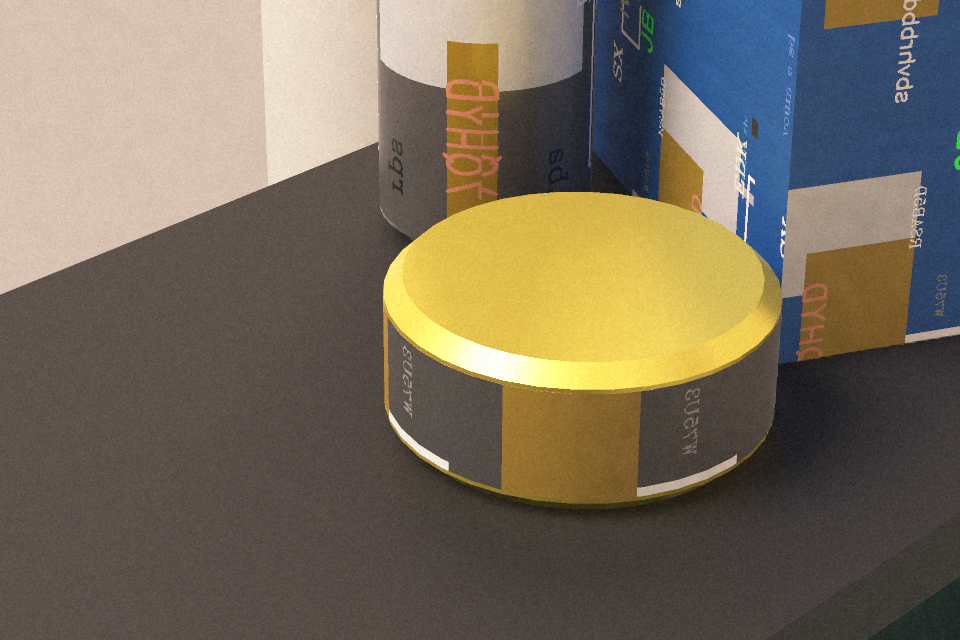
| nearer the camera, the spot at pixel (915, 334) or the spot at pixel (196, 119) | The spot at pixel (915, 334). |
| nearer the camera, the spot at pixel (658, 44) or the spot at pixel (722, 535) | The spot at pixel (722, 535). |
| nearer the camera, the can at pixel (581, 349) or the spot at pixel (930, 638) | The can at pixel (581, 349). |
